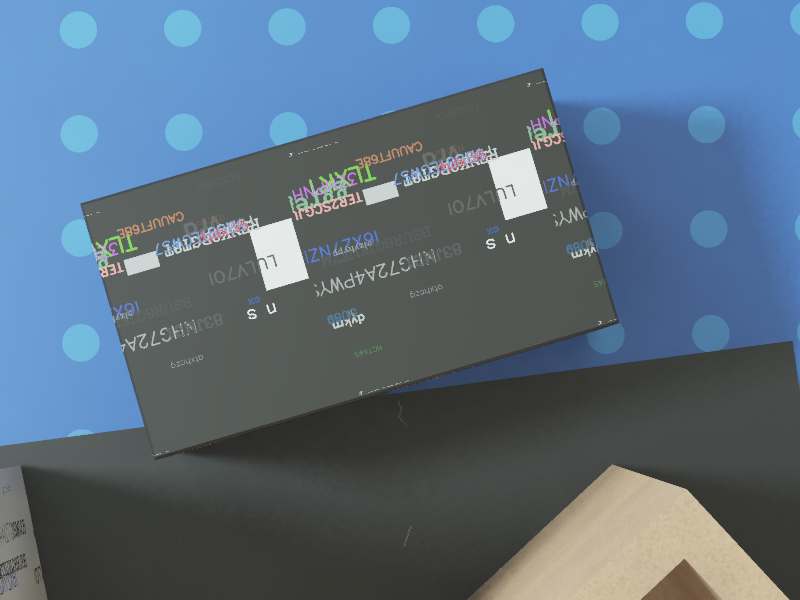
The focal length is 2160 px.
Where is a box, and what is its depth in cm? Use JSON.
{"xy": [349, 264], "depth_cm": 58.7}
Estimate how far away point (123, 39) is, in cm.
65.8
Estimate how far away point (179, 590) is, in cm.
65.0
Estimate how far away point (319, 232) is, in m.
0.588
